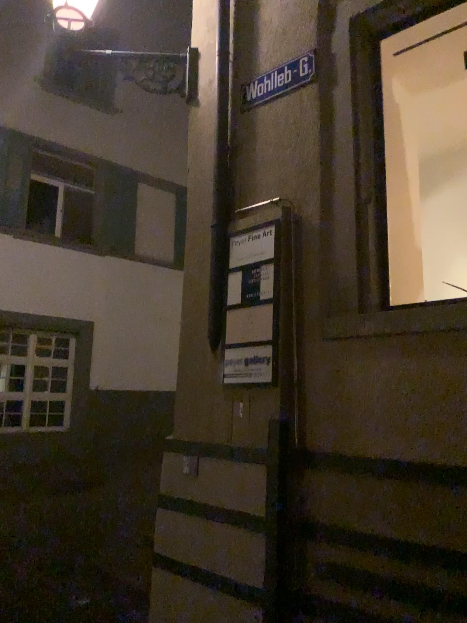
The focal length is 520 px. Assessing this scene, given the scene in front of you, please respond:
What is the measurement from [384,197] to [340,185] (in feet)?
1.27

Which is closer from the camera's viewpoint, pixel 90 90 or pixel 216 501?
pixel 216 501

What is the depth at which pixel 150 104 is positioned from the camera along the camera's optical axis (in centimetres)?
393

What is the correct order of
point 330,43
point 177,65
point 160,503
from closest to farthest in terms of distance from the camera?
1. point 330,43
2. point 160,503
3. point 177,65

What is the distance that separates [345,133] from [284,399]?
1565mm

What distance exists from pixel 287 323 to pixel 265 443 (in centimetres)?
67

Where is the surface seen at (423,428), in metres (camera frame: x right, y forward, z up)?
(0.90, 2.45, -0.58)

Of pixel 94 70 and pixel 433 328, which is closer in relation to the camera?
pixel 433 328

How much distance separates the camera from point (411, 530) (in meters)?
2.40

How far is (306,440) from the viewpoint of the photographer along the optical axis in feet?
9.28

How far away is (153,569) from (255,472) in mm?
1082

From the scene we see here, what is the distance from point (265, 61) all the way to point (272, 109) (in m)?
0.38

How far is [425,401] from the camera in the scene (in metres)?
2.46

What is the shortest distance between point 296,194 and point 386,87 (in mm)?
1101

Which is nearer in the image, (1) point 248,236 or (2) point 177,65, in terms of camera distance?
(1) point 248,236

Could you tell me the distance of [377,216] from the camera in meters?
2.98

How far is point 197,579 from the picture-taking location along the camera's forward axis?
3010 millimetres

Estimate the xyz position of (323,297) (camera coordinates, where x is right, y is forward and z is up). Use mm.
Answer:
(511, 2918, 44)

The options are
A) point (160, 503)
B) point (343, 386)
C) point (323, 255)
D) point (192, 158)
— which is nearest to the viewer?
point (343, 386)

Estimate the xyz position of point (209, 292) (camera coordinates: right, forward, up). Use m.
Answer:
(-0.16, 3.48, 0.09)

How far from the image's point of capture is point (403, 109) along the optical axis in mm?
3898

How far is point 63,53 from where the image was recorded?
13.0ft

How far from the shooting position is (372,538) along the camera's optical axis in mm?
2480
